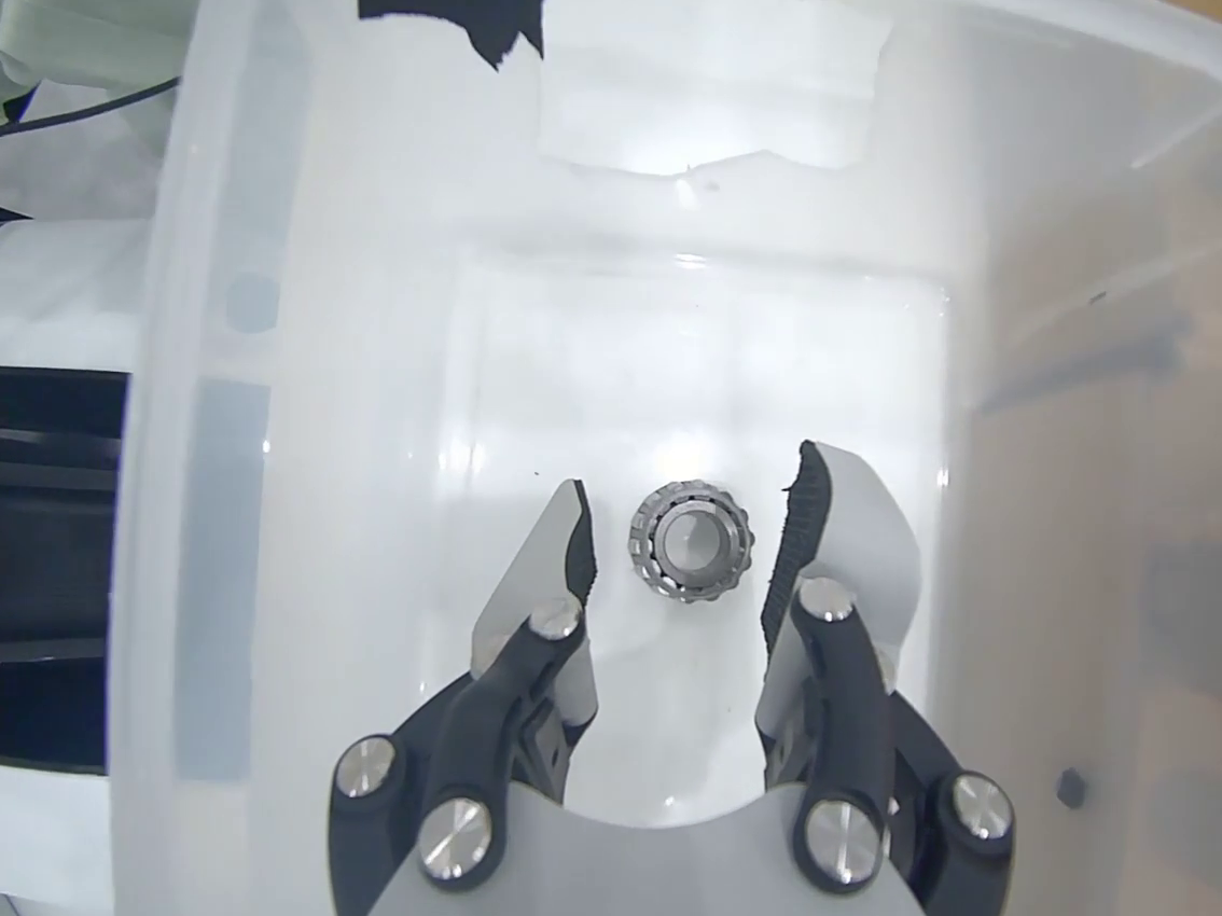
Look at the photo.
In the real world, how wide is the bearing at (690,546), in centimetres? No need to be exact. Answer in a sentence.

To fit around the bearing at (690,546), the fingers should spread 4 cm.

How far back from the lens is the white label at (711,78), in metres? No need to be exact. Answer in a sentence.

The white label at (711,78) lies at roughly 0.10 m from the camera.

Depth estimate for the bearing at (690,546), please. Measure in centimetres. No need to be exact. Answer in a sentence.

The bearing at (690,546) is at a depth of 16 cm.

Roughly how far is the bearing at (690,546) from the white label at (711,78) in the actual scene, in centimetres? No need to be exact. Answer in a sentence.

As the crow flies, the bearing at (690,546) to the white label at (711,78) is 12 cm.

